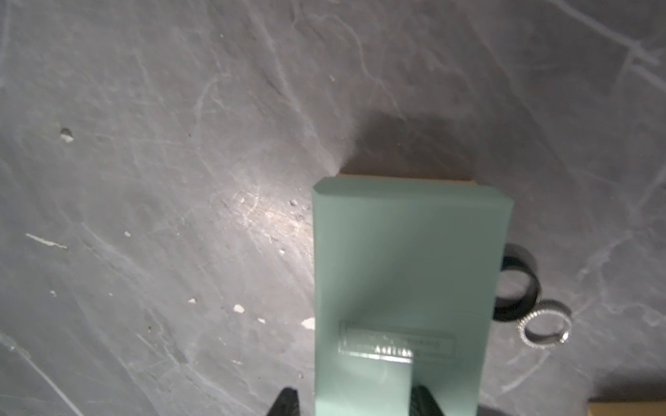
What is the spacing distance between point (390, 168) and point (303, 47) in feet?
0.151

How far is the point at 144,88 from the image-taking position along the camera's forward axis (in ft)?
0.389

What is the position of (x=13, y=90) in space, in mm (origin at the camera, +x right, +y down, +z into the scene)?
(-118, -40, 127)

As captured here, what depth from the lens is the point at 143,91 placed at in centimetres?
11.9

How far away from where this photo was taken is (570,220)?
0.360 ft

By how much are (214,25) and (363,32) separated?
0.156ft

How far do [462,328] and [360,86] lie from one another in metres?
0.075

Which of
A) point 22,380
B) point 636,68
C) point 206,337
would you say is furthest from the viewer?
point 22,380

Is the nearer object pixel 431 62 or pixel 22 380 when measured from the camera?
pixel 431 62

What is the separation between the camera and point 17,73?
0.124 m

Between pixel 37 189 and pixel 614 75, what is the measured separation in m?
0.213

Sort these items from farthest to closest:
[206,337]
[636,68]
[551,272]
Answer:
1. [206,337]
2. [551,272]
3. [636,68]

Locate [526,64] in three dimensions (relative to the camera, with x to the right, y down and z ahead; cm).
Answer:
(5.7, -4.0, 9.7)

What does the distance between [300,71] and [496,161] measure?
0.070 m

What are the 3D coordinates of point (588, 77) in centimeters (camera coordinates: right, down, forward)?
(7.6, -3.6, 9.5)

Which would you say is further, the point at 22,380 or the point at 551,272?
the point at 22,380

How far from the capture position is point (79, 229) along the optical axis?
5.70 inches

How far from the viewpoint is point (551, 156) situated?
0.104 meters

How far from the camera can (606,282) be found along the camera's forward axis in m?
0.115

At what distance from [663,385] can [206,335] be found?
0.196 m

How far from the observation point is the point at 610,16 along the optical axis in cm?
9.0

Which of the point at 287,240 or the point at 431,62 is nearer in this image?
the point at 431,62

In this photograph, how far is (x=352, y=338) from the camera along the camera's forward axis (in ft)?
0.314
